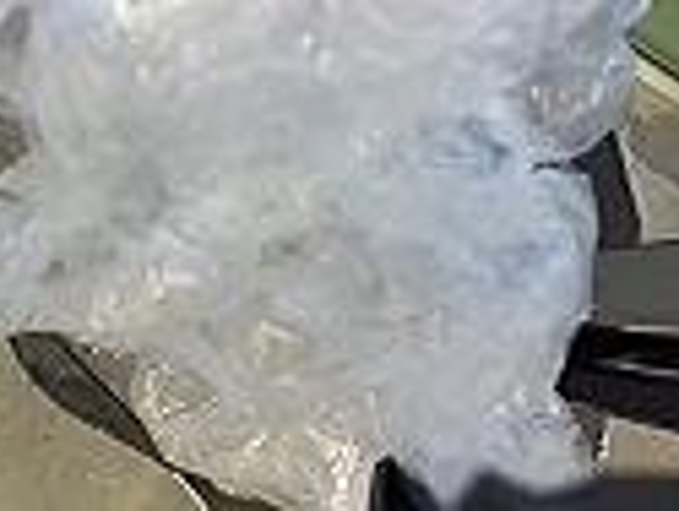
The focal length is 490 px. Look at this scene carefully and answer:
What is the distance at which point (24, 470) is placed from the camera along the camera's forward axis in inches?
19.88

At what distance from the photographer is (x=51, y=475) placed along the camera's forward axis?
51.6cm

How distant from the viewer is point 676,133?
46.02 inches

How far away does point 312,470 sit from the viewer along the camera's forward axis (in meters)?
0.152

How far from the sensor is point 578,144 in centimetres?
17.6

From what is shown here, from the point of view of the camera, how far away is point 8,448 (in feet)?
1.645

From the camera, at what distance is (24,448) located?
50.7cm

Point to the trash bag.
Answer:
[317,247]

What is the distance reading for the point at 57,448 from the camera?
521 millimetres
